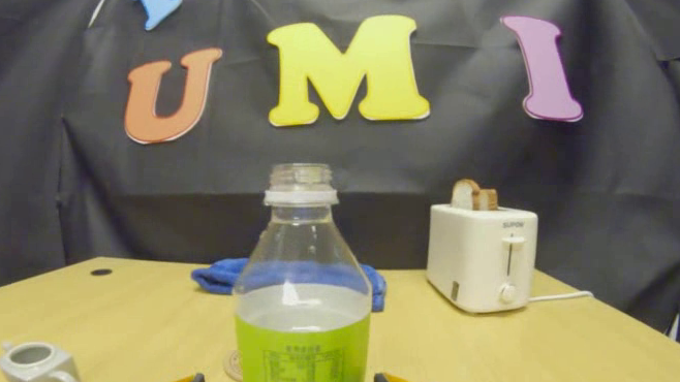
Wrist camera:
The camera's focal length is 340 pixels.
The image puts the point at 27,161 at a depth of 727 mm.
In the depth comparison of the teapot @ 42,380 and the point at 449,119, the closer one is the teapot @ 42,380.
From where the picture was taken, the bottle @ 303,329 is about 112 mm away.
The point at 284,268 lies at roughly 125 mm from the camera.
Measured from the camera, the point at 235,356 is 288 mm away.
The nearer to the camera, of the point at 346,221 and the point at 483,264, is the point at 483,264.
